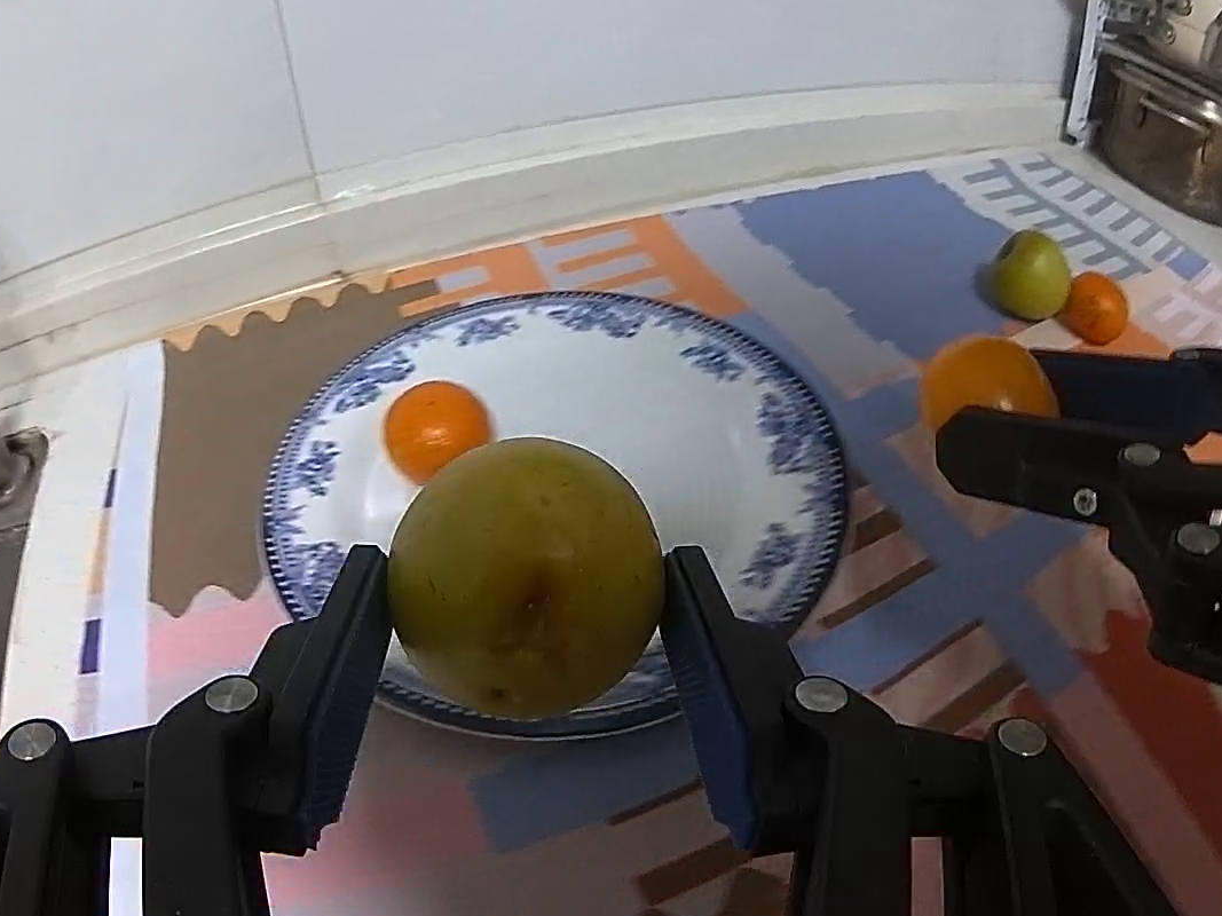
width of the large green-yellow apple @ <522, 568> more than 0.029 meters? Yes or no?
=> yes
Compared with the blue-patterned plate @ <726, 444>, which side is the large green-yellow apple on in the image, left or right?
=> left
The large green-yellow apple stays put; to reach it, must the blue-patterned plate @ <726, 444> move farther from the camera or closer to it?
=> closer
